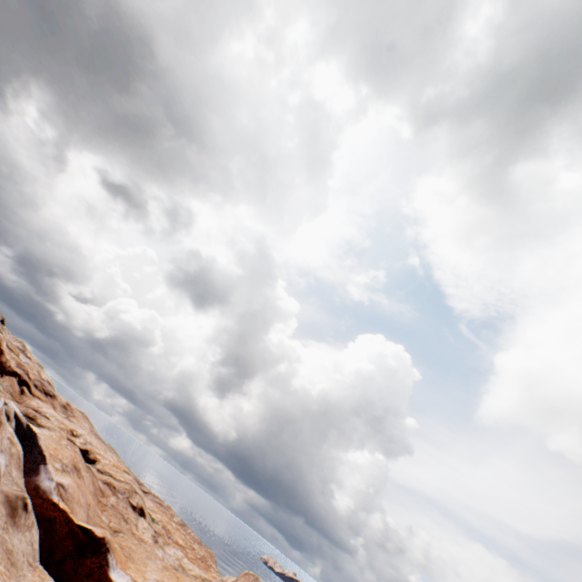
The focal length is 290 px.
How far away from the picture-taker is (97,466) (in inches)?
1378

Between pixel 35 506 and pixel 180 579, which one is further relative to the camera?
pixel 180 579

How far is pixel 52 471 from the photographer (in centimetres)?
2292

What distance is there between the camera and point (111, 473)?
3378cm

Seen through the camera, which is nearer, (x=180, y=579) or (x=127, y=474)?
(x=180, y=579)

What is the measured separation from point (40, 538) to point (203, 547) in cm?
4064

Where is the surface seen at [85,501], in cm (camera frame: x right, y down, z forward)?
(-1810, 1858, 2569)

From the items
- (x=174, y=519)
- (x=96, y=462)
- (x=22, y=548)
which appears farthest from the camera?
(x=174, y=519)

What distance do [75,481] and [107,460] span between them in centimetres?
1398

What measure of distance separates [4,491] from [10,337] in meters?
52.1

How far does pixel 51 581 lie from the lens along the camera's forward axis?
15859 mm

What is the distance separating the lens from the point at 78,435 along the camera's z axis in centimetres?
3828

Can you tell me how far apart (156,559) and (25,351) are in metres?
49.2

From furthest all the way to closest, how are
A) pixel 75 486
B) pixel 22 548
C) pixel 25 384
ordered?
pixel 25 384, pixel 75 486, pixel 22 548

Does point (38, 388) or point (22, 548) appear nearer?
point (22, 548)

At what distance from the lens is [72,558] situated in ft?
66.7

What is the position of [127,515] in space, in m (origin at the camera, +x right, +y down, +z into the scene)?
(-17.25, 23.69, 30.75)

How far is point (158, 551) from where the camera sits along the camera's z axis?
99.3 ft

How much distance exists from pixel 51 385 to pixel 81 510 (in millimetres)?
43298

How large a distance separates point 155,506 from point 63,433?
1270 inches

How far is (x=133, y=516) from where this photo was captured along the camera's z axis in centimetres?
3152

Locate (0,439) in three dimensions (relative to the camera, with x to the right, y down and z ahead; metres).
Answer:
(-17.19, 8.80, 17.22)

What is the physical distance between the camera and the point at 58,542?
20.6m
